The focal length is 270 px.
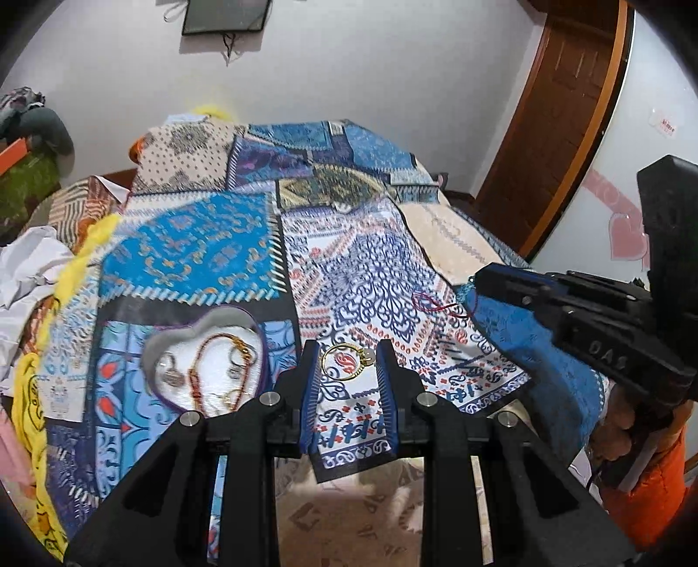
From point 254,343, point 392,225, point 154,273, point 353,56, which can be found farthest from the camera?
point 353,56

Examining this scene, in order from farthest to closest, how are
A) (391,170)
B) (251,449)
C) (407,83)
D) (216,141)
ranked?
(407,83), (391,170), (216,141), (251,449)

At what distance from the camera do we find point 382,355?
0.107 meters

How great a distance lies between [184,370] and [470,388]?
0.208 meters

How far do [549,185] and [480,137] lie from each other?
699 mm

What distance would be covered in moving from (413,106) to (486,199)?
1042 millimetres

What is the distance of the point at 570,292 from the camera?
0.137 meters

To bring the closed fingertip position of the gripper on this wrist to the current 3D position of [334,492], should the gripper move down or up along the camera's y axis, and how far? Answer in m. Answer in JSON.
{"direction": "down", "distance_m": 0.078}

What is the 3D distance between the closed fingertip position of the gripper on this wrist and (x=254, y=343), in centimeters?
9.2

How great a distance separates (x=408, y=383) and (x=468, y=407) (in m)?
0.101

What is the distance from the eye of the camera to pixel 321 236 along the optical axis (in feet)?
1.087

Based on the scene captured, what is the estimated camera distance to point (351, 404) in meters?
0.159

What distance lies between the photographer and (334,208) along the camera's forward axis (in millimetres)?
383

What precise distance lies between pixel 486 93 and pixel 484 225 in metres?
1.104

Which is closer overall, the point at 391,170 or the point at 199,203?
the point at 199,203

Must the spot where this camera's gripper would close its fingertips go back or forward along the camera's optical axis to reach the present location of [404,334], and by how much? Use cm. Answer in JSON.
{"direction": "forward", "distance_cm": 8.0}

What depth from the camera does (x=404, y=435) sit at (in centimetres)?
6.7

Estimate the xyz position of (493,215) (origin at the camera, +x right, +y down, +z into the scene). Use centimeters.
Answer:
(116.9, -53.5, 191.9)

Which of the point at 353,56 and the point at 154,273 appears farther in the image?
the point at 353,56

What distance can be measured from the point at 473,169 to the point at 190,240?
7.545 feet

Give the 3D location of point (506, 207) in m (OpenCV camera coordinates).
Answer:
(1.211, -0.572, 1.767)

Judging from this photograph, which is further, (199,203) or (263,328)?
(199,203)

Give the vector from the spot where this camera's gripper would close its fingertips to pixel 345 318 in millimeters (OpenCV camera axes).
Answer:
(-3, -6, 77)

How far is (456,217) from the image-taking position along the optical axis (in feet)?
1.480

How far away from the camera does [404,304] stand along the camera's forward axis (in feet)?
0.759

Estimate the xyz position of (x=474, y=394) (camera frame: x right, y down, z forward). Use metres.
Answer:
(0.089, 0.081, 0.164)

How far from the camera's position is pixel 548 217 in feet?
3.274
